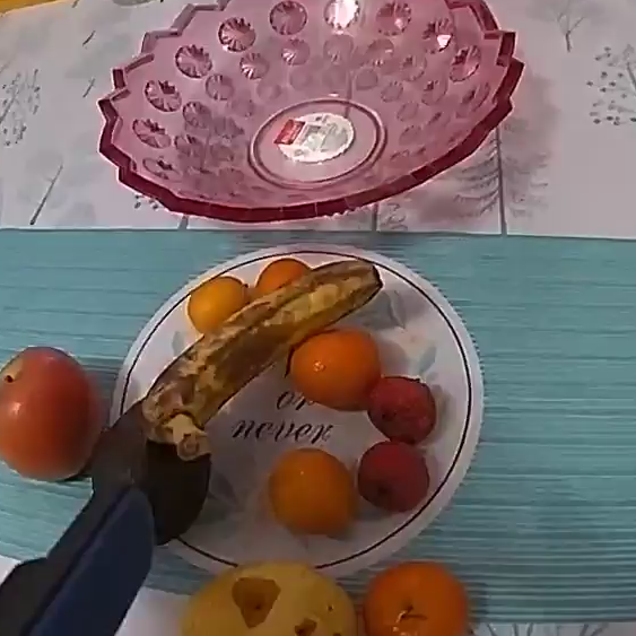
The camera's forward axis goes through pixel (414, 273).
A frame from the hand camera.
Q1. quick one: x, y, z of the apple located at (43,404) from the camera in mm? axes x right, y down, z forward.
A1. (-187, 56, 304)

